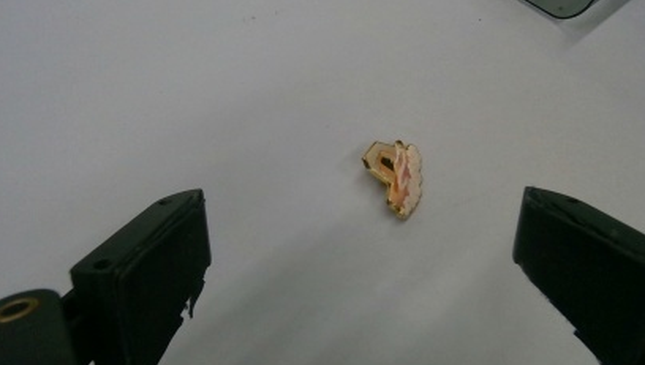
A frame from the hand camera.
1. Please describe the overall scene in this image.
A small gold-coloured item with pink and white areas lies on a plain, pale surface. Two black gripper fingers extend into view from the left and right sides. Part of a dark, rounded object is visible at the top right edge.
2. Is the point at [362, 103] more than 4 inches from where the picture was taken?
Yes
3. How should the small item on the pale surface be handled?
Grip gently by its edges.
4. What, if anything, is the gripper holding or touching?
The gripper is not holding or touching anything.
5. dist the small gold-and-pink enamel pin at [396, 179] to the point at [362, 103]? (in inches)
2.1 inches
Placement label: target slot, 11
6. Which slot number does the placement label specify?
The placement label specifies slot 11.
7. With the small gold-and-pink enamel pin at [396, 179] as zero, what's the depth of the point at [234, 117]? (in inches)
0.9 inches
